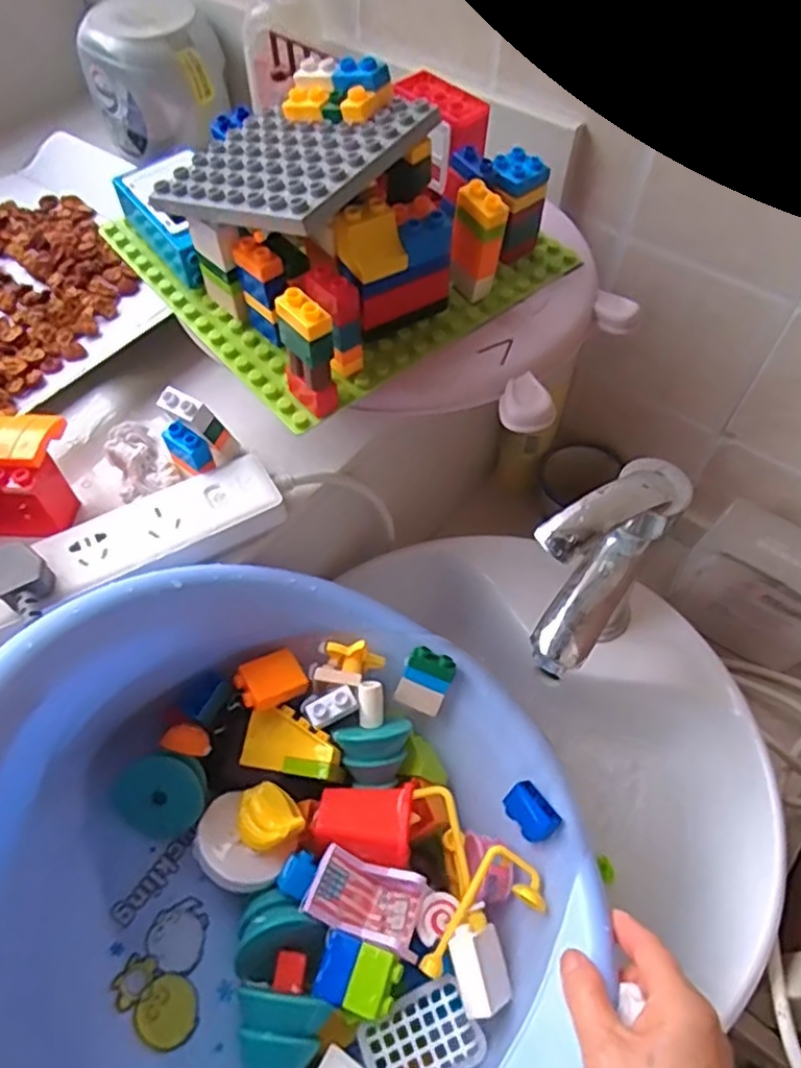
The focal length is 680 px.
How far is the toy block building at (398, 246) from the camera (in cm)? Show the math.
Edge pixels: (205, 352), (536, 156)
Actual span ≈ 26.0 cm
Apparent span = sqrt((536 - 205)^2 + (352 - 156)^2) = 385 px
Distance = focal length * actual span / apparent span = 680 * 26.0 / 385 = 45.9 cm
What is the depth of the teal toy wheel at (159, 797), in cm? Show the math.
Edge pixels: (111, 796), (207, 796)
Actual span ≈ 6.1 cm
Apparent span = 207 - 111 = 96 px
Distance = focal length * actual span / apparent span = 680 * 6.1 / 96 = 43.2 cm
